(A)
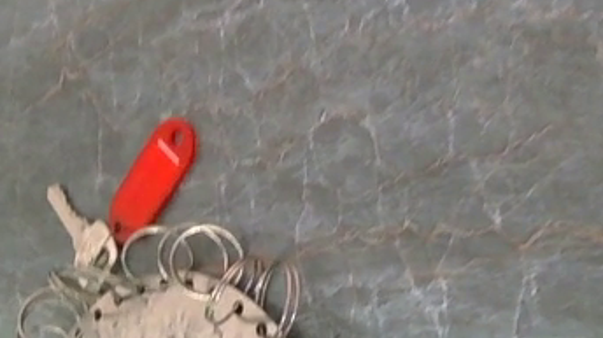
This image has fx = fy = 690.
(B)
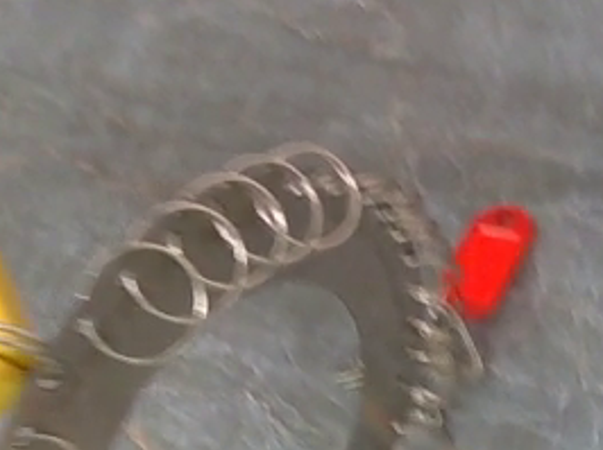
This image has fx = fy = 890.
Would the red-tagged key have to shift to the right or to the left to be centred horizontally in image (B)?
left

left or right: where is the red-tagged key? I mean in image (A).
left

